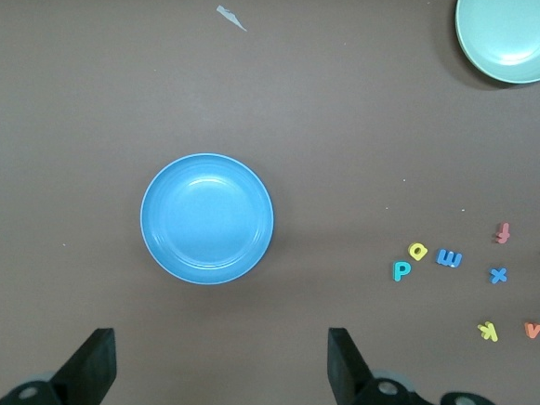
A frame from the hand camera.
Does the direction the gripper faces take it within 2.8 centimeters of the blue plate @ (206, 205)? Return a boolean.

false

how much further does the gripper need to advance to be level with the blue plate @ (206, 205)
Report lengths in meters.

roughly 0.390 meters

